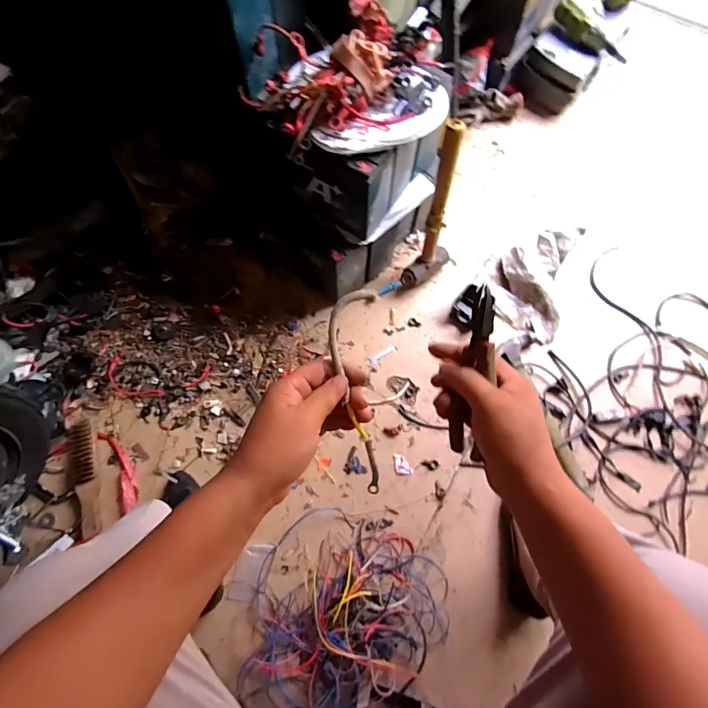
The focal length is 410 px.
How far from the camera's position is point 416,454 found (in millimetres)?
811

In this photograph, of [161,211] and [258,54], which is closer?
[258,54]

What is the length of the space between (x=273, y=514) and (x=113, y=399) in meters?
0.402

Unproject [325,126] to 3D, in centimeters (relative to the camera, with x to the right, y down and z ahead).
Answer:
(-4.3, -34.4, 61.6)

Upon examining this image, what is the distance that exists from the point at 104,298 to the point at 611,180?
1278 millimetres

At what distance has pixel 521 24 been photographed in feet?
3.198

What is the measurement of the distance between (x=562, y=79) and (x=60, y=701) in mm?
1402

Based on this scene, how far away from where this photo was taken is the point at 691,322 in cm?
90.2

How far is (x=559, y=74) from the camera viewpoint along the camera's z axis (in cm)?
104.8

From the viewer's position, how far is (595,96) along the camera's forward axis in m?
1.125

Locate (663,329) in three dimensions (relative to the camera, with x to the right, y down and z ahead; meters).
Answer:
(0.679, -0.054, 0.897)

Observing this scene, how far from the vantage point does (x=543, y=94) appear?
3.590 ft

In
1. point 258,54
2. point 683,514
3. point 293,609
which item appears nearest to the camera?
point 258,54

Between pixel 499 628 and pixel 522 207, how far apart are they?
35.76 inches

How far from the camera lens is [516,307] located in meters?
0.899

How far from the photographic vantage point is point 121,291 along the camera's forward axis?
0.897m

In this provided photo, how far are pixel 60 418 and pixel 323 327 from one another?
546mm

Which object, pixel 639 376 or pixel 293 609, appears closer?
pixel 293 609

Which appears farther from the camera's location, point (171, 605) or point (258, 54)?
point (258, 54)

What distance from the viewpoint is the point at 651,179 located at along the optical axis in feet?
3.379

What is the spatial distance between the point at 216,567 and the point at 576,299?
3.072ft

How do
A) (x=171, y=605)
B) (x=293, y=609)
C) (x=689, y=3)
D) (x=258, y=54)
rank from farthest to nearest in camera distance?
(x=689, y=3), (x=293, y=609), (x=258, y=54), (x=171, y=605)

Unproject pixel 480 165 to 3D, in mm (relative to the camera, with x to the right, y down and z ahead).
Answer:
(327, -489, 1059)
